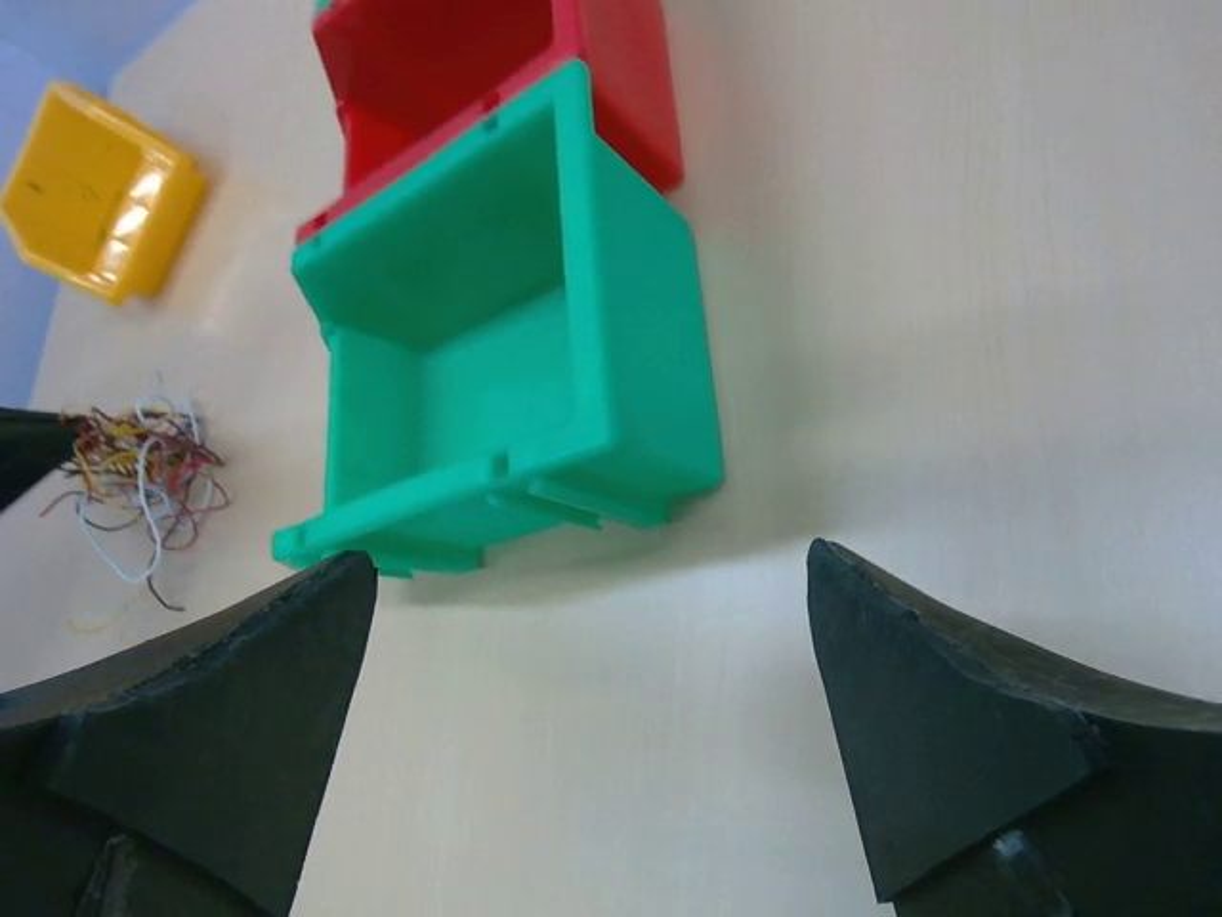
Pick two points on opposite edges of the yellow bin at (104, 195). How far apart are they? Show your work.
Actual size ≈ 12.9 cm
Edges: (62, 280), (136, 120)
Size in pixels = √((136 - 62)² + (280 - 120)²) = 176 px
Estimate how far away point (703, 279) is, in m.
0.266
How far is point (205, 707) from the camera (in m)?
0.087
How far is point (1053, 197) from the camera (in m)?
0.203
